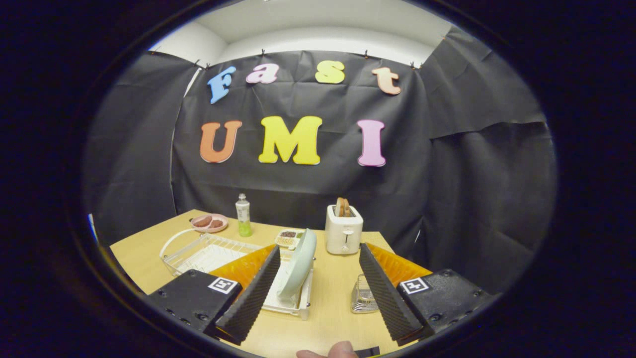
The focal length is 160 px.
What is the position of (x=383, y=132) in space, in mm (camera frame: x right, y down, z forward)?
(363, -351, 866)

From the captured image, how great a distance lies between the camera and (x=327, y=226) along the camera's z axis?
0.645 meters

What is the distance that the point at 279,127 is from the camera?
843 millimetres

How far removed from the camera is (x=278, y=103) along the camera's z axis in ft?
2.689

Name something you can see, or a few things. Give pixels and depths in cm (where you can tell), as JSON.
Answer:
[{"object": "white toaster", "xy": [343, 231], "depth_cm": 53.6}, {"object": "white wire dish rack", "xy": [208, 253]}, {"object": "pale green plate", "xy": [299, 263]}, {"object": "green-liquid bottle", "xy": [243, 215], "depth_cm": 60.9}, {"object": "small metal mesh basket", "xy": [362, 296]}]

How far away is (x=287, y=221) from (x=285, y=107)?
77.1 centimetres

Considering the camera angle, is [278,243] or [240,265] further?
[278,243]

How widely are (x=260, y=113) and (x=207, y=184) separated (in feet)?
2.002

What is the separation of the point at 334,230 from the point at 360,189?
425 mm

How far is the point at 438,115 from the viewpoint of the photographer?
2.279ft

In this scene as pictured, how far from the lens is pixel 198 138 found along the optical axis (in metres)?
0.783

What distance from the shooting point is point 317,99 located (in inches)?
32.96

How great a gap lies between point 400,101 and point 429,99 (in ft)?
0.770

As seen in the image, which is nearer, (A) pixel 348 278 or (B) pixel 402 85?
(A) pixel 348 278

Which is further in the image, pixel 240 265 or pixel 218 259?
pixel 218 259

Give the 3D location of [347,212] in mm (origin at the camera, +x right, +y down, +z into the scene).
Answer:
(96, 130, 615)

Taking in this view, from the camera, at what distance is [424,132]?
835 millimetres

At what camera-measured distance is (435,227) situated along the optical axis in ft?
2.334
